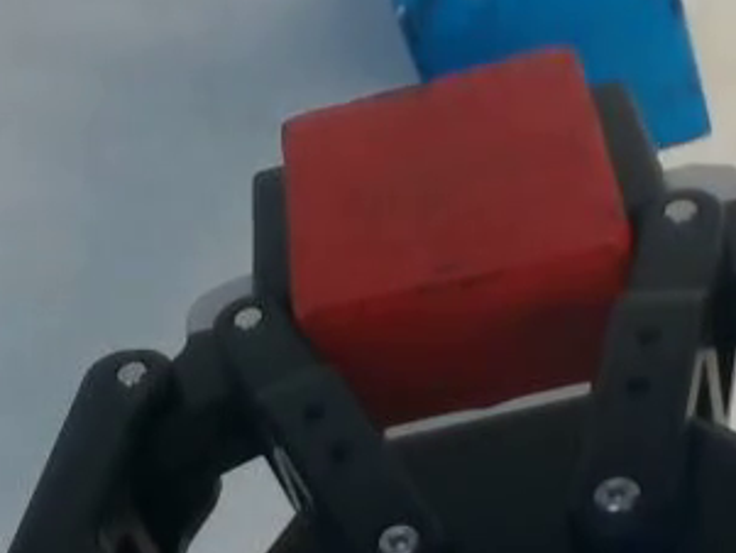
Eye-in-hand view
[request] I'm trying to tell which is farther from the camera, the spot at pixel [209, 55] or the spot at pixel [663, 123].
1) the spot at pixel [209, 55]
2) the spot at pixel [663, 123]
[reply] 1)
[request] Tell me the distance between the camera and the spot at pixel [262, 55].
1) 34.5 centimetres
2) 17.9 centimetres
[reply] 1)
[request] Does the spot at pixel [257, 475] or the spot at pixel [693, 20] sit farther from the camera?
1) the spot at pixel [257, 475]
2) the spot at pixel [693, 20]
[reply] 1)
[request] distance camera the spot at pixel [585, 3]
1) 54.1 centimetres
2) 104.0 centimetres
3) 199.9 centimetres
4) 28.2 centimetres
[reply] 4)
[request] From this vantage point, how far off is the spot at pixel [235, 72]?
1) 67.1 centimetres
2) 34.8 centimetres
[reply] 2)
